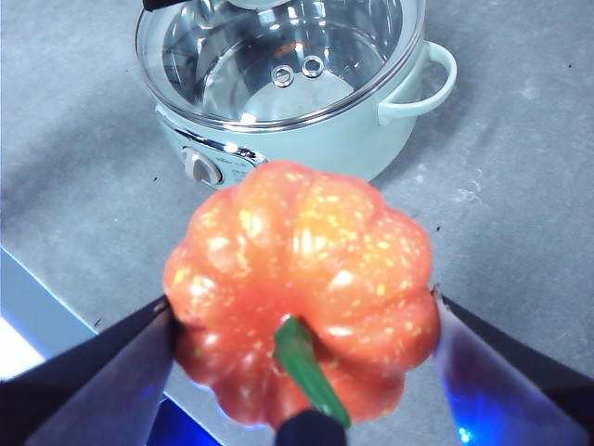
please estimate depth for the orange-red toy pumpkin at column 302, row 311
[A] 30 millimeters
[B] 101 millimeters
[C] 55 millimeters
B
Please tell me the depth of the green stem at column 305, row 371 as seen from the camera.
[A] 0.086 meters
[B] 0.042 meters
A
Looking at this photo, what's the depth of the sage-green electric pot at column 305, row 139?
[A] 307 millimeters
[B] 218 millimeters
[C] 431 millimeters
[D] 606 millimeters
A
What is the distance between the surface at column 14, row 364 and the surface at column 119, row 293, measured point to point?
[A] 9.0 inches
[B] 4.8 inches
B
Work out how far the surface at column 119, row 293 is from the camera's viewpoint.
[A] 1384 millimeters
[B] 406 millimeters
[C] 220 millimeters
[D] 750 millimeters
B
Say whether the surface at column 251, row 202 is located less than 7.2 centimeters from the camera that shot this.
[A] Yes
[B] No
B
